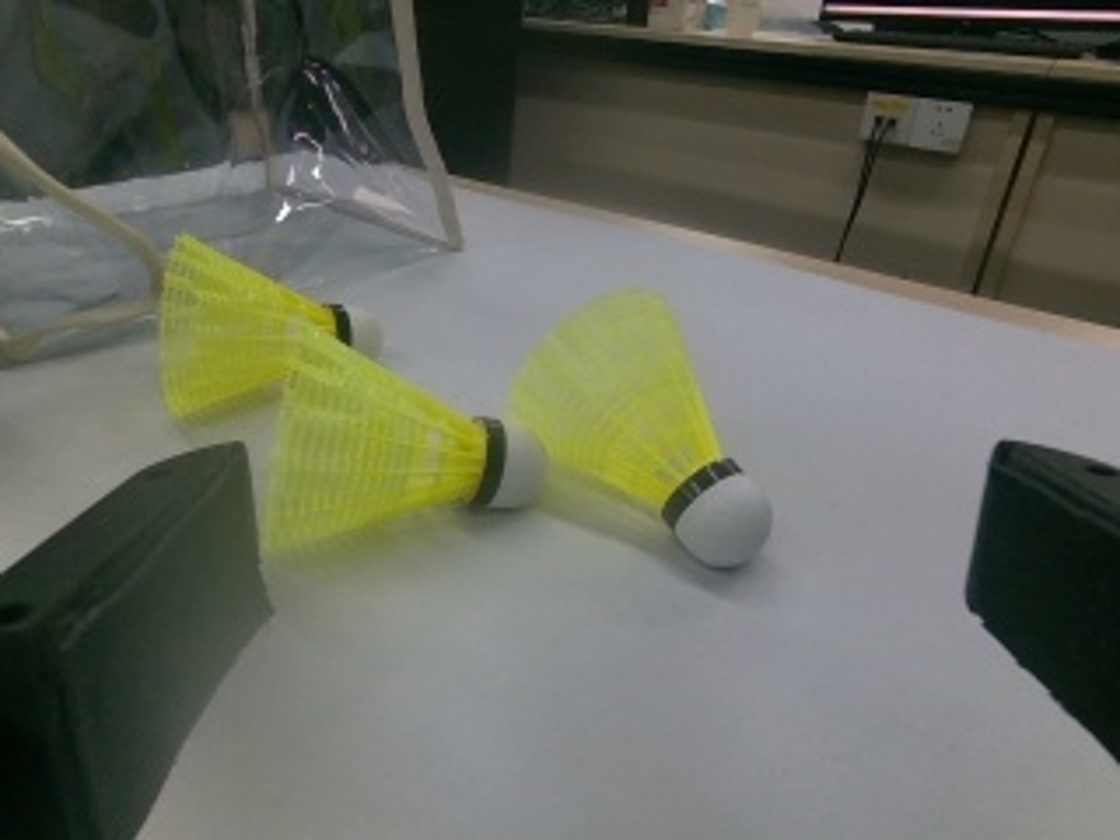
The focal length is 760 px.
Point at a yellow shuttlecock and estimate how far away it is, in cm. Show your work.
Position in the image: (603, 393)
Edges: (568, 315), (680, 540)
Apparent size = √((680 − 568)² + (540 − 315)²) = 251 px
True size ≈ 7.4 cm
Distance from the camera = focal length × true size ÷ apparent size = 760 × 7.4 ÷ 251 = 22.4 cm
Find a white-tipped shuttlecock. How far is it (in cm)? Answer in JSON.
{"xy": [383, 456], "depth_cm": 20.1}
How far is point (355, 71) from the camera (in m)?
0.379
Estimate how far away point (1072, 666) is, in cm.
7.4
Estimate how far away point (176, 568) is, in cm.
6.8
